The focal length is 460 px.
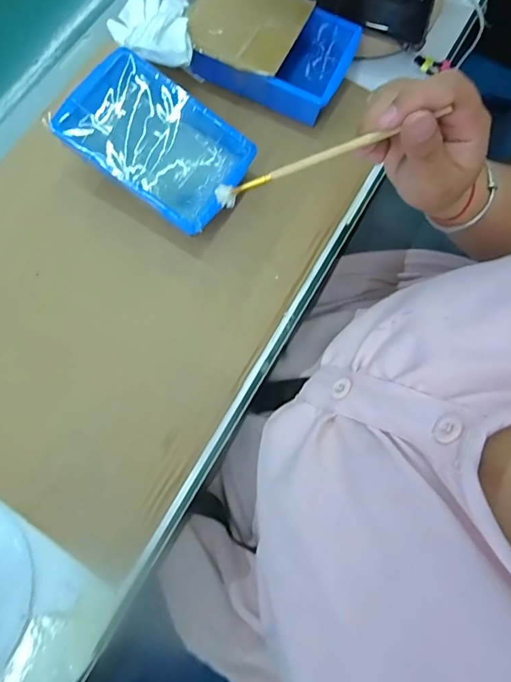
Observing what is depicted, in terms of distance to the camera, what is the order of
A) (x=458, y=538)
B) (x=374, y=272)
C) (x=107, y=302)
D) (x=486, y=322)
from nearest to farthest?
1. (x=458, y=538)
2. (x=486, y=322)
3. (x=107, y=302)
4. (x=374, y=272)

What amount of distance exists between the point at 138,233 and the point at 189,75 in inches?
6.75

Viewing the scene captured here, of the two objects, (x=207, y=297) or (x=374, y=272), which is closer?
(x=207, y=297)

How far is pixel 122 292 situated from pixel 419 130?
0.917 feet

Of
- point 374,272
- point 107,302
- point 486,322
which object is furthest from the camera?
point 374,272

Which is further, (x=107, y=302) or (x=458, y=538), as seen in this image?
(x=107, y=302)

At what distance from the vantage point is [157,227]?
40.7 centimetres

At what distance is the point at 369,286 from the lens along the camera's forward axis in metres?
0.496

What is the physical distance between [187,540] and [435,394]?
325mm

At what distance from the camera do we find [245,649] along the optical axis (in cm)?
47.8

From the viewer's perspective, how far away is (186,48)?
355 mm

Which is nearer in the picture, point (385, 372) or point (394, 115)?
point (394, 115)

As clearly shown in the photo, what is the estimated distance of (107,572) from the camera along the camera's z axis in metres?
0.386

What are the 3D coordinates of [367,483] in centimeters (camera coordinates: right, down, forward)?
(5.6, 6.6, 26.0)

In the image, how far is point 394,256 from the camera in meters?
0.489

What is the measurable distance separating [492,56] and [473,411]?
29.78 inches

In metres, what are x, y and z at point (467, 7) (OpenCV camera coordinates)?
(0.237, -0.370, 0.445)

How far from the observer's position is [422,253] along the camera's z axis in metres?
0.484

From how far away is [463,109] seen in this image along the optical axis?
23.0 centimetres

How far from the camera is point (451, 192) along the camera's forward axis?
10.63 inches

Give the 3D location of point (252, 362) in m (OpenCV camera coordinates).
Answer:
(-0.003, 0.011, 0.406)

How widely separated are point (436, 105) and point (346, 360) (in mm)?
166
